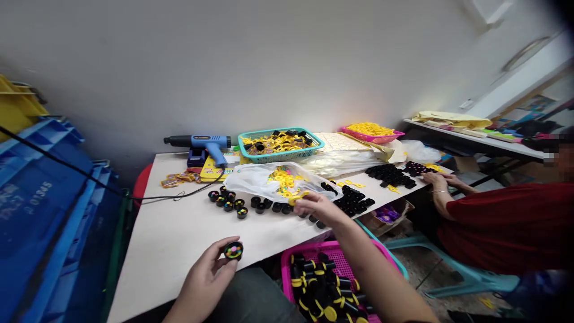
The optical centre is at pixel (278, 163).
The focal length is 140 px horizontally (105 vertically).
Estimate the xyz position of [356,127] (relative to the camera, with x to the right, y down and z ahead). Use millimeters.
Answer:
(518, -313, 933)

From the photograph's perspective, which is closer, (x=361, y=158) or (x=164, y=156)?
(x=164, y=156)

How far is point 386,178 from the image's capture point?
73.4 cm

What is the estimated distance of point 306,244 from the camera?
1.583 ft

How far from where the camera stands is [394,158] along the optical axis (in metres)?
0.895

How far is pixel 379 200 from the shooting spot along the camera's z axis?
23.18 inches

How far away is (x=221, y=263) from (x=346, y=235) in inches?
9.43

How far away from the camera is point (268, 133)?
747 mm

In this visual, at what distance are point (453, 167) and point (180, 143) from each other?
1914 millimetres

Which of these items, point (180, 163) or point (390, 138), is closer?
point (180, 163)

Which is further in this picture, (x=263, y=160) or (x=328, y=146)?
(x=328, y=146)

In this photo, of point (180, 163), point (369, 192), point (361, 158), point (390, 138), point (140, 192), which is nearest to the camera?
point (140, 192)

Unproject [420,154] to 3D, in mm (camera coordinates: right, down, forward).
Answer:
(989, -77, 979)

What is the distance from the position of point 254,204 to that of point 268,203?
44 mm

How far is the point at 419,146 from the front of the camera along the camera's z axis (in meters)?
0.966

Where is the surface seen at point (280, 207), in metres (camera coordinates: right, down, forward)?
(0.004, 0.191, 0.461)

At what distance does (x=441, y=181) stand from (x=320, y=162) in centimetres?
66.6

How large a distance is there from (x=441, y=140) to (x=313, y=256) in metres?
2.055

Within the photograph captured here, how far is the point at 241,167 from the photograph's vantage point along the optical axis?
1.577 feet

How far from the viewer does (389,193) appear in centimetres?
65.6

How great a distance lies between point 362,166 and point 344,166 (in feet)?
0.536

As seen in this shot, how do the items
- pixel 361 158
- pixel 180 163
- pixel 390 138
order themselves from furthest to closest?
pixel 390 138 > pixel 361 158 > pixel 180 163

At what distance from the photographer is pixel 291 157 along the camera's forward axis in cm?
60.9
